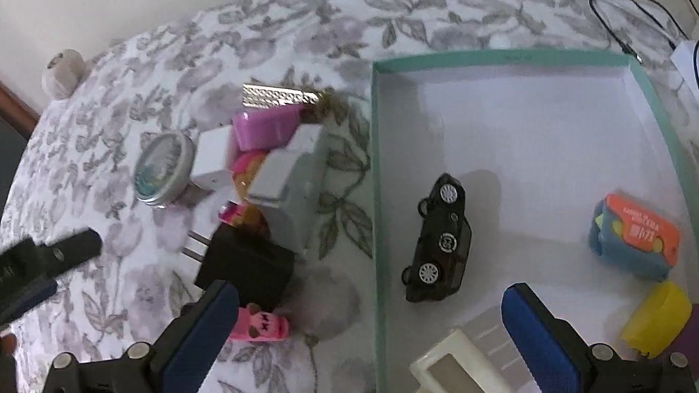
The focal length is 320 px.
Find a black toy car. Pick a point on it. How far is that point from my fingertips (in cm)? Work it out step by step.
Where the fingertips would meet: at (370, 278), depth ≈ 12.9 cm
Black toy car: at (435, 272), depth ≈ 15.1 cm
Ahead = object depth − fingertip depth = 15.1 − 12.9 = 2.2 cm
Right of the fingertips ≈ 3.2 cm
Down from the fingertips ≈ 0.4 cm
Straight-line distance = √(ahead² + right² + down²) = √(2.2² + 3.2² + 0.4²) = 3.9 cm
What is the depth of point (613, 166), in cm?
18.1
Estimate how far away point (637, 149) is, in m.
0.181
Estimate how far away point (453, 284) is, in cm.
15.4
